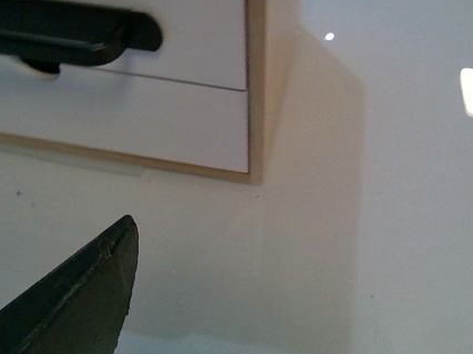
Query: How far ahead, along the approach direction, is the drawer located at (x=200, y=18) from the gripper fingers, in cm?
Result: approx. 19.2 cm
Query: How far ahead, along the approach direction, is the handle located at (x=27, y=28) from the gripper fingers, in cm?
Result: approx. 18.8 cm
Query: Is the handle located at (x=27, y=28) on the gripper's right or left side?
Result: left
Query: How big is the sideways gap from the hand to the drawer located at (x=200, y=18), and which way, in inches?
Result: left by 2.3 in
